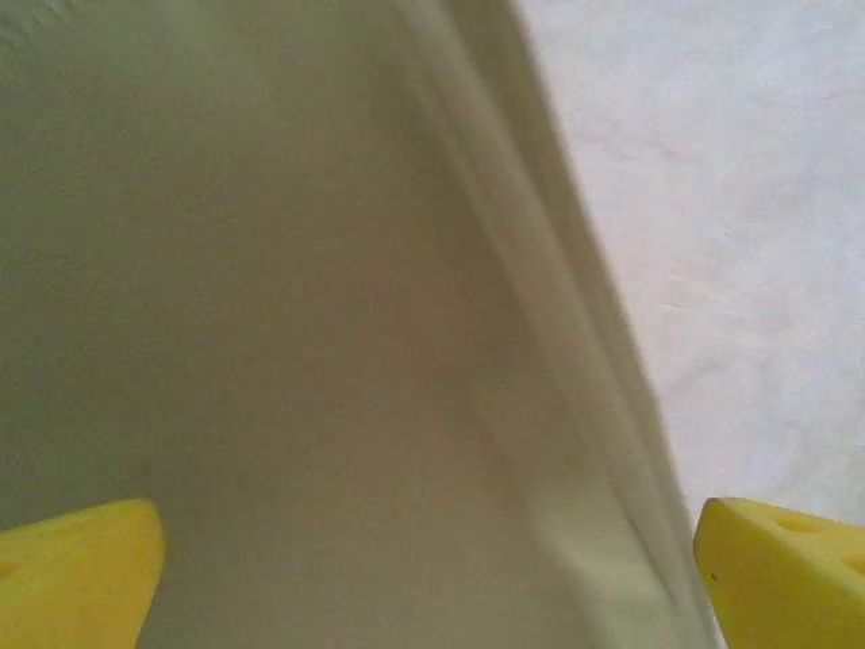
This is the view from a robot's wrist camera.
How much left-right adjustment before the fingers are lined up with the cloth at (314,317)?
Best guess: 2.8 cm left.
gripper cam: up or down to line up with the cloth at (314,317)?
Up from the camera's view.
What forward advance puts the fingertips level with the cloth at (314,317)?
4.9 cm ahead.
